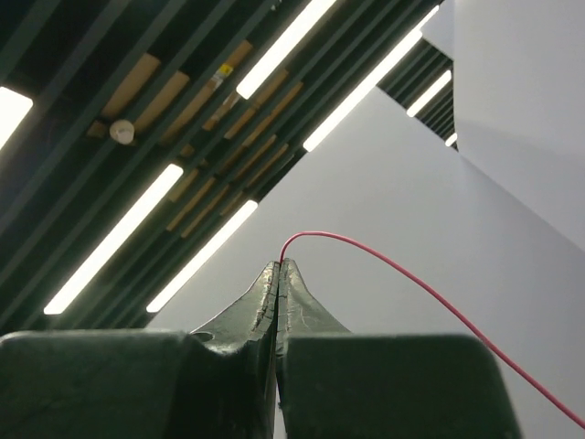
Question: please estimate depth for the spot at column 367, row 39
Use metres.
Answer: That's 2.14 meters.

Question: How far back from the lens is the spot at column 186, row 144 in metres?
Answer: Maybe 1.81 meters.

Question: depth of the spot at column 42, row 162
Use metres.
Answer: I'd say 1.31 meters.

